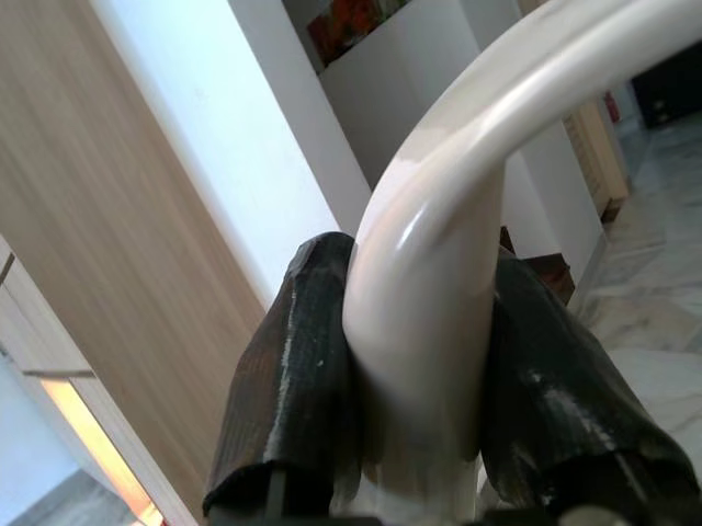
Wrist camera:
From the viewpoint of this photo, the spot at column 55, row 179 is 955 mm away.
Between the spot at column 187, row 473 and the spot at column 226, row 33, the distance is 972 mm.
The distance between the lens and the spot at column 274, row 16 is 893 mm.
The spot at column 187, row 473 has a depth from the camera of 1042 mm.
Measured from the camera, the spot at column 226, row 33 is 858 mm away.
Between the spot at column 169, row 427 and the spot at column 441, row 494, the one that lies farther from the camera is the spot at column 169, row 427.
